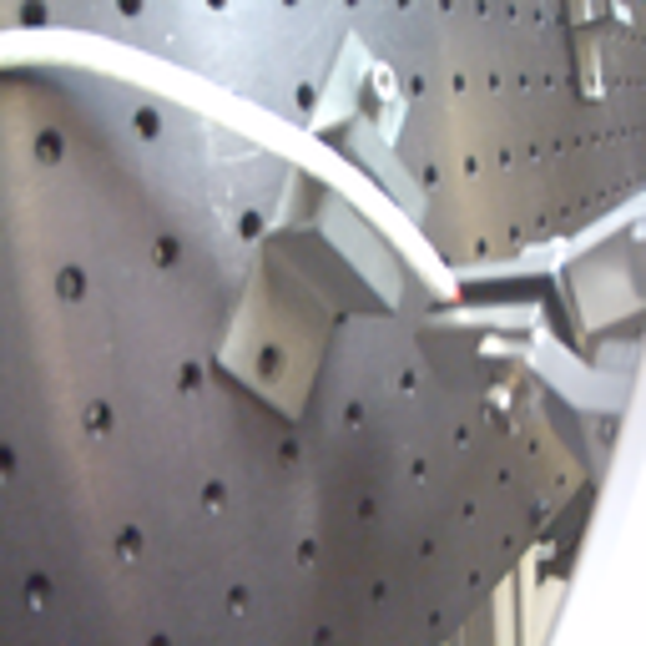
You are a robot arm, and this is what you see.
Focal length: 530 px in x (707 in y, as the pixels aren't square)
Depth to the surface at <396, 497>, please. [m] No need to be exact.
Depth: 0.18 metres.

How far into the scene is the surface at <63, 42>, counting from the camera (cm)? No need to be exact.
I'd estimate 10 centimetres.

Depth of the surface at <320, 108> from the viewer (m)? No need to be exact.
The depth is 0.15 metres.

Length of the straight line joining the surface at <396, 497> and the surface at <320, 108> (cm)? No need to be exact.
The distance is about 10 centimetres.

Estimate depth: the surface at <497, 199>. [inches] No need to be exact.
About 8 inches.

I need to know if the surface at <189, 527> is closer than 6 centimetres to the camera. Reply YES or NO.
NO

